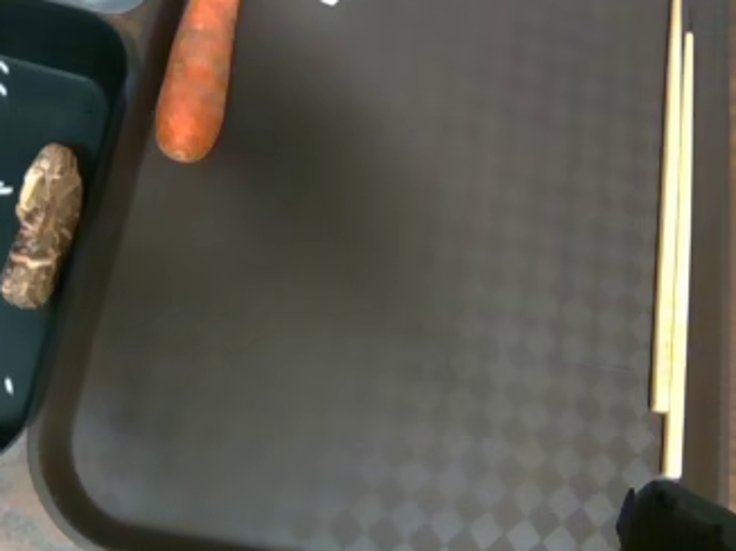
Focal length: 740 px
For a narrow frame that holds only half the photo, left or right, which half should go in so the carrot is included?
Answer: Left.
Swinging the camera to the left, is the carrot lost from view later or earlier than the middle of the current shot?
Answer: Later.
